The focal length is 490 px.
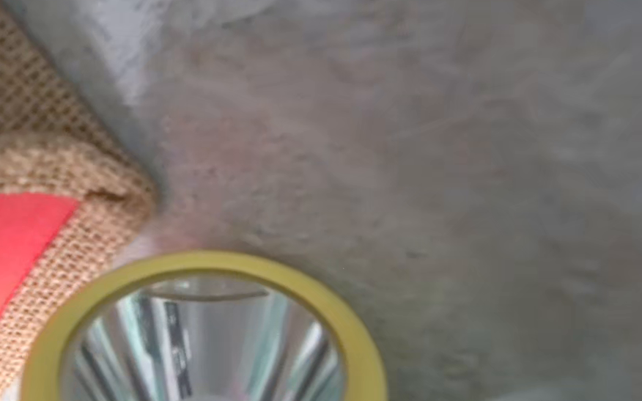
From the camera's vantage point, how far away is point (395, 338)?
78 millimetres

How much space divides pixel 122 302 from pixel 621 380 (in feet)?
0.215

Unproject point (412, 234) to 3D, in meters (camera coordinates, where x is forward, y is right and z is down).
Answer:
(0.072, 0.011, 0.004)

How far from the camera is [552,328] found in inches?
2.78

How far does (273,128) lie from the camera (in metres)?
0.072

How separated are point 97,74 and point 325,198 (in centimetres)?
4.2

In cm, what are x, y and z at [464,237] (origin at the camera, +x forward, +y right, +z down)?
(7.0, 1.7, 0.5)

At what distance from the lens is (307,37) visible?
0.067 metres

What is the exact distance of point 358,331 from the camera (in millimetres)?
71

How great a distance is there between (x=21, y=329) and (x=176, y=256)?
4.8cm

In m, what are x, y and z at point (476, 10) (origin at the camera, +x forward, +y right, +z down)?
(0.061, 0.016, -0.019)

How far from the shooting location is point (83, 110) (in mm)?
76

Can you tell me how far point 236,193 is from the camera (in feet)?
0.255

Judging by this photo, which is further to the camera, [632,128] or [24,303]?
[24,303]

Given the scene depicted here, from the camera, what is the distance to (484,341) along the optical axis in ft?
0.243

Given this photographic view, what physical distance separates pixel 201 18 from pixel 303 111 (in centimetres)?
1.9

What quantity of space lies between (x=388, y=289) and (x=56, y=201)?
2.15 inches

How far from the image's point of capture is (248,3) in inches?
2.64

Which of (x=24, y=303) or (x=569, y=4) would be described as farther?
(x=24, y=303)

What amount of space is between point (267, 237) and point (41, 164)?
3.7 centimetres
